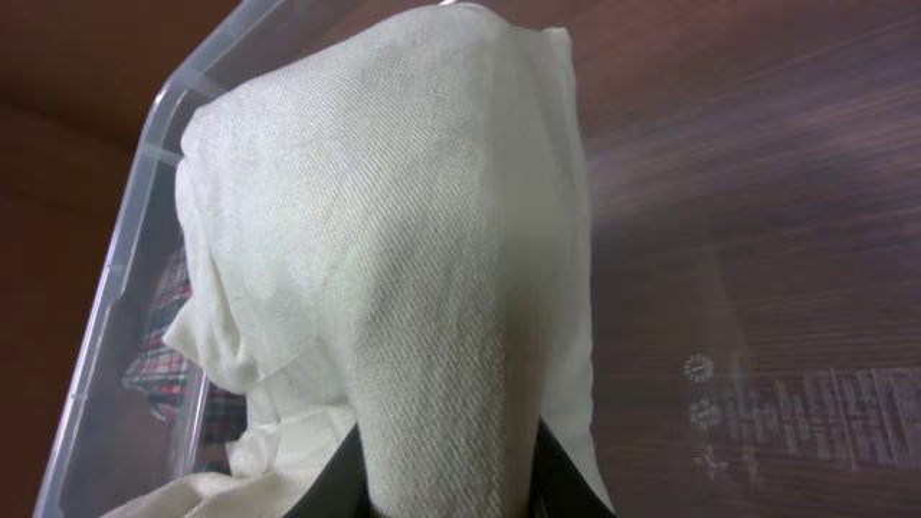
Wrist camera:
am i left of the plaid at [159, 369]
no
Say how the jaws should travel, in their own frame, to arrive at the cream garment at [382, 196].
left 1.3 centimetres, then up 4.7 centimetres, then forward 0.8 centimetres
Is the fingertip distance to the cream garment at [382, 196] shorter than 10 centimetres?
yes
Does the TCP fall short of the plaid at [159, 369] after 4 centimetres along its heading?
yes
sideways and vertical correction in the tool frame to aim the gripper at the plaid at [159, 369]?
left 12.5 centimetres, then down 5.2 centimetres
